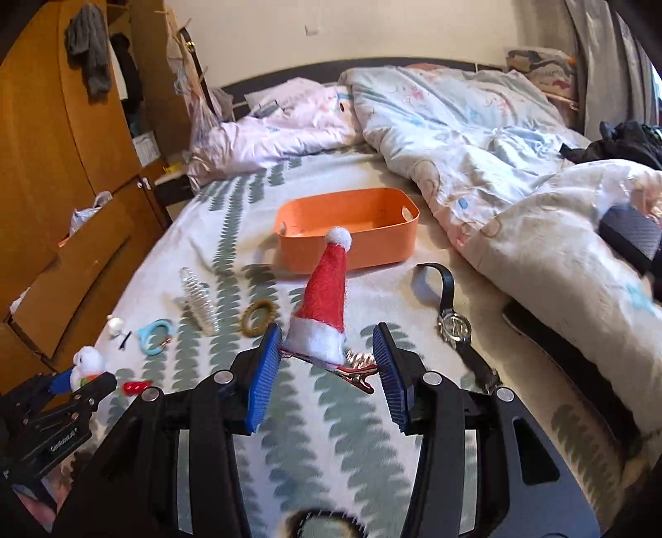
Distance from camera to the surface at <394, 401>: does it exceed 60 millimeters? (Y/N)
Y
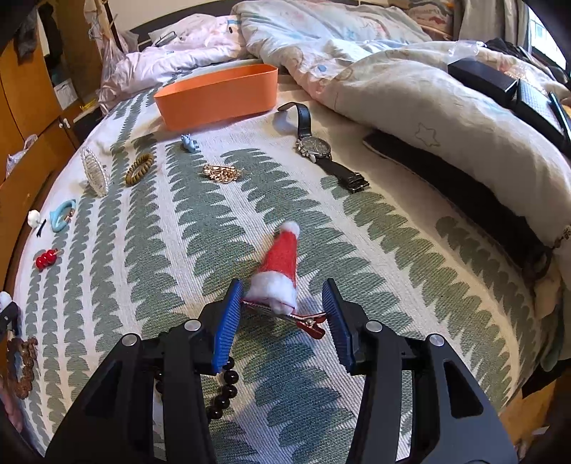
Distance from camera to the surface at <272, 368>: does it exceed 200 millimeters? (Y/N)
N
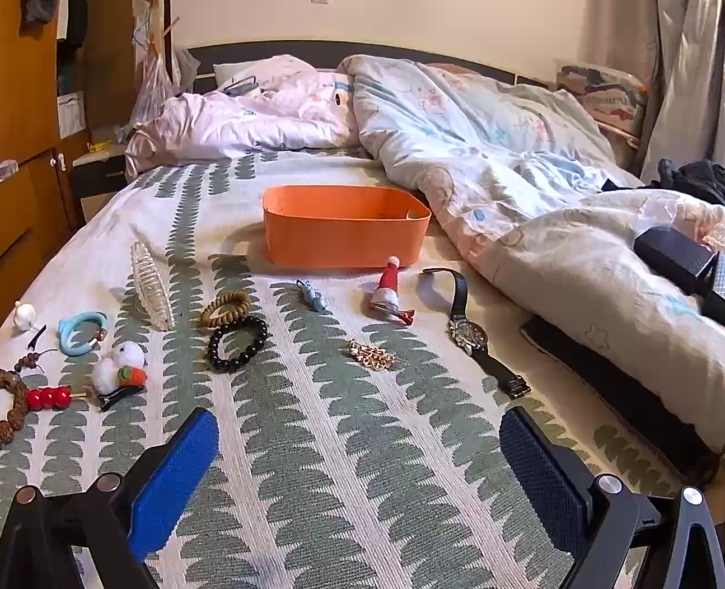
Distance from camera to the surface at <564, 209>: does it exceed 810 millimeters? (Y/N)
N
